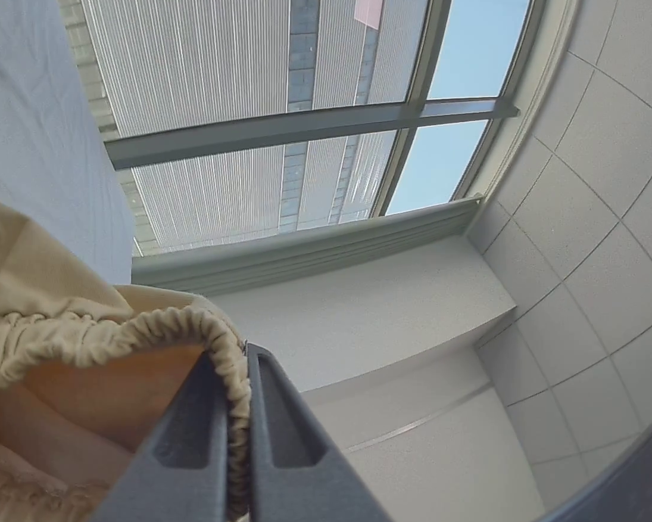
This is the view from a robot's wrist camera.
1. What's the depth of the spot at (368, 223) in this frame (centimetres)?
Approx. 220.5cm
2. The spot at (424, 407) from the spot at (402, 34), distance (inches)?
Approx. 113.7in
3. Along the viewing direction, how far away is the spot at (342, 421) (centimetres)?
Approx. 259.5cm
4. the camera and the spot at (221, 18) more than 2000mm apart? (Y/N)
N
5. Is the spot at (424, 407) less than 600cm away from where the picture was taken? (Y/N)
Y
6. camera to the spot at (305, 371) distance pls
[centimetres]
Approx. 202.9cm
